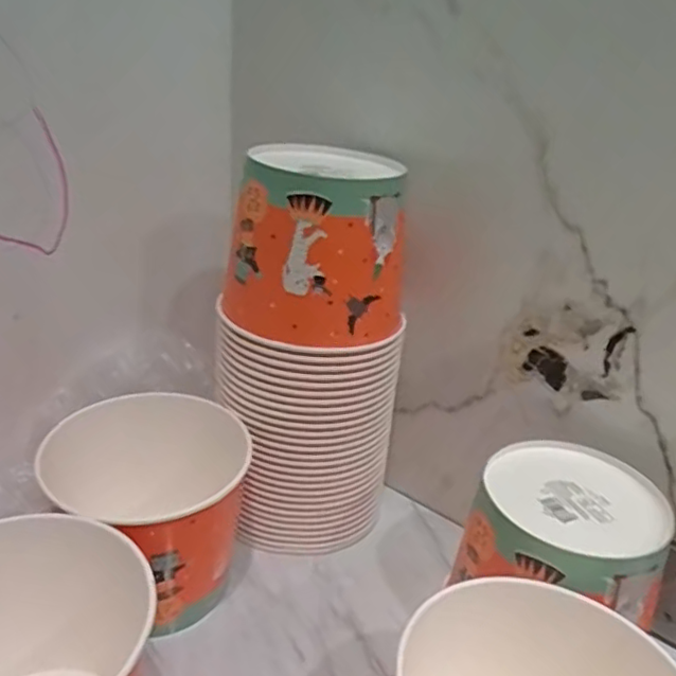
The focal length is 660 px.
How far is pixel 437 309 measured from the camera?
0.594m

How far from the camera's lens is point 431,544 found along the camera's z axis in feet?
2.057

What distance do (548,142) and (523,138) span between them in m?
0.019

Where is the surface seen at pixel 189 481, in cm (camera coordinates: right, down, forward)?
(-14.0, 13.5, 62.0)

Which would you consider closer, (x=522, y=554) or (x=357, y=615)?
(x=522, y=554)

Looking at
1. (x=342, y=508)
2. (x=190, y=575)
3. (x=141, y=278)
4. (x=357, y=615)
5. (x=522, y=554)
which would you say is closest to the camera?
(x=522, y=554)

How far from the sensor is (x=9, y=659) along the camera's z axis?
0.461 m

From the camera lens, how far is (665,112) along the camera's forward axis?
1.453ft

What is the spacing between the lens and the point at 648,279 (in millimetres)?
476

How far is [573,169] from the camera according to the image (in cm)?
48.6

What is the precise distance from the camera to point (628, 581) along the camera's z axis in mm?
422

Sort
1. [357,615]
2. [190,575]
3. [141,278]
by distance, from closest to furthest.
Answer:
1. [190,575]
2. [357,615]
3. [141,278]

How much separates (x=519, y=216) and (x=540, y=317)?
0.274 feet

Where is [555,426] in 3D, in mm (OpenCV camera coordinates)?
(186, 76, 563)

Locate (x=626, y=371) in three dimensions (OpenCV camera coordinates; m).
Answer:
(0.222, 0.026, 0.506)

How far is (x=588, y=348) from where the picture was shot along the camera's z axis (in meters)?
0.519

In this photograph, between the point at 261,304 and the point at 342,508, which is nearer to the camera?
the point at 261,304

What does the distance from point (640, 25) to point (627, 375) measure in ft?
0.810

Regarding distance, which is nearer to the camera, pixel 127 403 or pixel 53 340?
pixel 127 403

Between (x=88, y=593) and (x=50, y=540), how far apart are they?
5.7 centimetres

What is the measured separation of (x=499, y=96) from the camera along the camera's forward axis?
0.498 metres

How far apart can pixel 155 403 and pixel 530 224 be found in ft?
1.162

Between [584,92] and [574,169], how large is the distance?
5.3 centimetres
